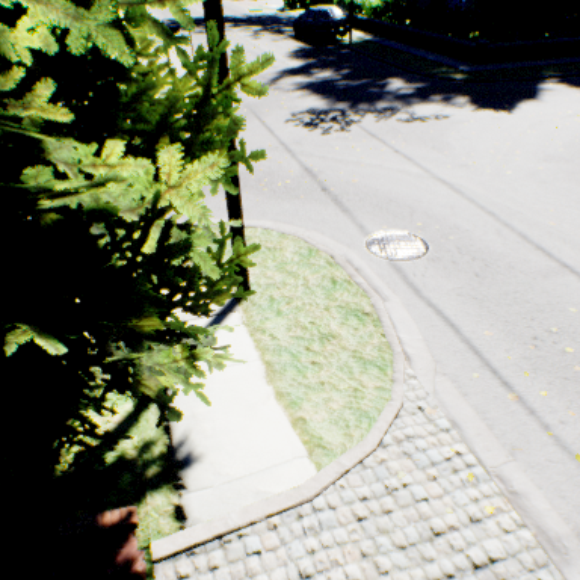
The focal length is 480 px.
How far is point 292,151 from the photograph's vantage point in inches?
531

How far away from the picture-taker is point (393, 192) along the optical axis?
35.9 ft

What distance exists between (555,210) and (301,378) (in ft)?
23.5

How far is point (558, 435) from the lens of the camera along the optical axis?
513cm

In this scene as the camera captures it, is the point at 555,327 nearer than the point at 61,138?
No

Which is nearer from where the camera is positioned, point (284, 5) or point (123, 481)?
point (123, 481)

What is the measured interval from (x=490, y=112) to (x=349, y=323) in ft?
41.7

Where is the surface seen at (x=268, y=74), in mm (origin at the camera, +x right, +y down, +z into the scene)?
(-940, -9432, 22446)

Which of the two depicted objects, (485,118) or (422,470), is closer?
(422,470)

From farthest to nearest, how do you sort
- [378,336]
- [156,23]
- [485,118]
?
1. [485,118]
2. [378,336]
3. [156,23]

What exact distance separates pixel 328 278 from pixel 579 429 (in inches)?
161

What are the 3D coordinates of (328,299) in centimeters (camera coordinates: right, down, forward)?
(59, 17, 735)

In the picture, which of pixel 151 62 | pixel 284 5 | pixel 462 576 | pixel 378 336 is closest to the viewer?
pixel 151 62

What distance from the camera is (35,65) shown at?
3.14m

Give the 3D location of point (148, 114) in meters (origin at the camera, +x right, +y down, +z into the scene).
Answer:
(-0.94, -1.16, 3.38)

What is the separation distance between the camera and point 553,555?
4005 millimetres

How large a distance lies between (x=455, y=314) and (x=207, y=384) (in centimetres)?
373

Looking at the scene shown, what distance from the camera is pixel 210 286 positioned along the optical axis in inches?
160

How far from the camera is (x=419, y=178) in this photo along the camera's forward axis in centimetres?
1158

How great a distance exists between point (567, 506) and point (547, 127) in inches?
526

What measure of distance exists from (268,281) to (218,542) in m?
4.35

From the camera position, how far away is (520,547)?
407cm

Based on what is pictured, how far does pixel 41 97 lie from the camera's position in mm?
2925
